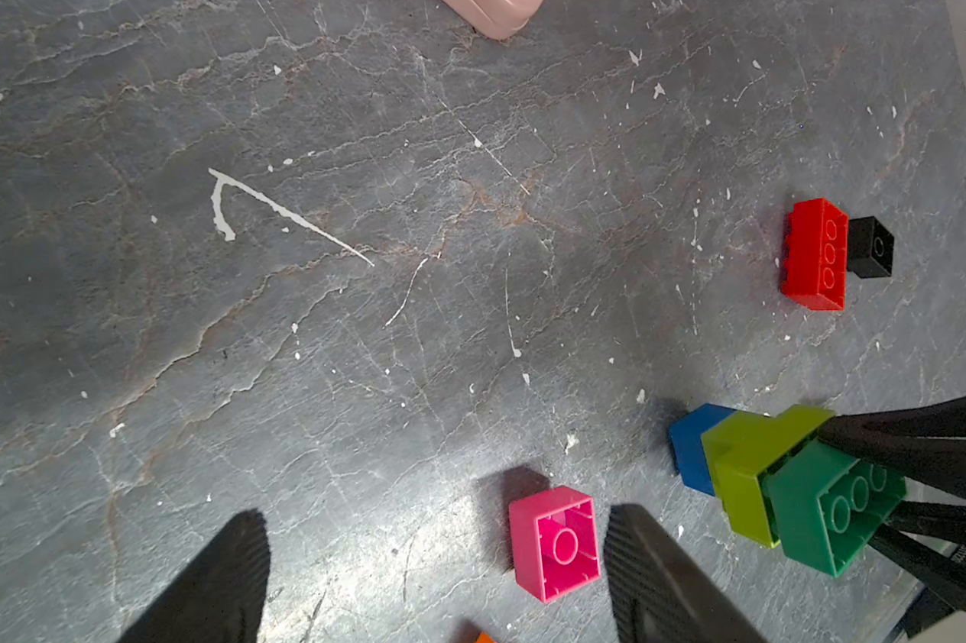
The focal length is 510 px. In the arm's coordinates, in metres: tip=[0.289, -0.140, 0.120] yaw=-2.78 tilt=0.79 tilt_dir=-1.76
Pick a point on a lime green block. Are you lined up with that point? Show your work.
Lime green block: at (746, 477)
Where the gripper would land, going straight down: (304, 452)
Offset right in the image ≈ 0.172 m
Offset up in the image ≈ -0.016 m
Image right, in the arm's axes = (cos(yaw), sin(yaw)) = (cos(-2.78), sin(-2.78)) = (-0.935, -0.354)
Image up, in the arm's axes = (-sin(yaw), cos(yaw)) = (0.354, -0.935)
Move = offset right × image right + offset up × image up = 0.172 × (-0.935, -0.354) + (-0.016) × (0.354, -0.935) = (-0.166, -0.046) m
Target = tip + move = (0.289, -0.140) + (-0.166, -0.046) = (0.123, -0.186) m
Length of the move = √((-0.166)² + (-0.046)²) = 0.172 m
Lined up (within 0.02 m)? 0.172 ≥ 0.02, so no
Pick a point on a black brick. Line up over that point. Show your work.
Black brick: at (871, 247)
Where the gripper would land, going straight down: (304, 452)
Offset right in the image ≈ 0.386 m
Offset up in the image ≈ 0.101 m
Image right, in the arm's axes = (cos(yaw), sin(yaw)) = (cos(-2.78), sin(-2.78)) = (-0.935, -0.354)
Image up, in the arm's axes = (-sin(yaw), cos(yaw)) = (0.354, -0.935)
Move = offset right × image right + offset up × image up = 0.386 × (-0.935, -0.354) + 0.101 × (0.354, -0.935) = (-0.325, -0.231) m
Target = tip + move = (0.289, -0.140) + (-0.325, -0.231) = (-0.036, -0.371) m
Length of the move = √((-0.325)² + (-0.231)²) = 0.399 m
Lined up before moving (within 0.02 m)? 0.399 ≥ 0.02, so no
